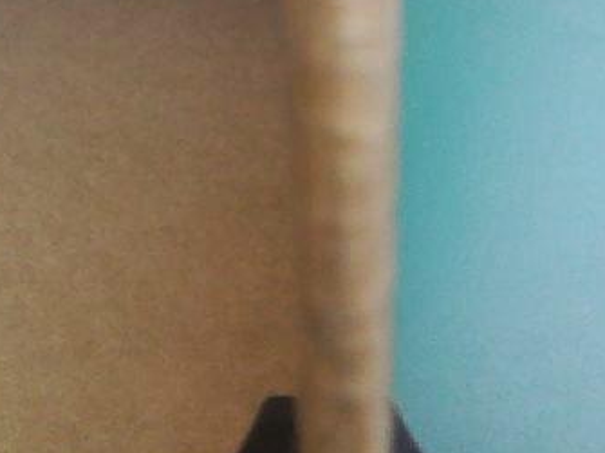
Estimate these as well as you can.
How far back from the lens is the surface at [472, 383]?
The surface at [472, 383] sits about 43.6cm away.
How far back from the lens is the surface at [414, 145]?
The surface at [414, 145] sits about 50.1cm away.
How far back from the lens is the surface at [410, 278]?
The surface at [410, 278] sits about 46.7cm away.
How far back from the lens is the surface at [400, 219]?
The surface at [400, 219] sits about 48.3cm away.
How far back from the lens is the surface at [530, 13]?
The surface at [530, 13] sits about 51.8cm away.
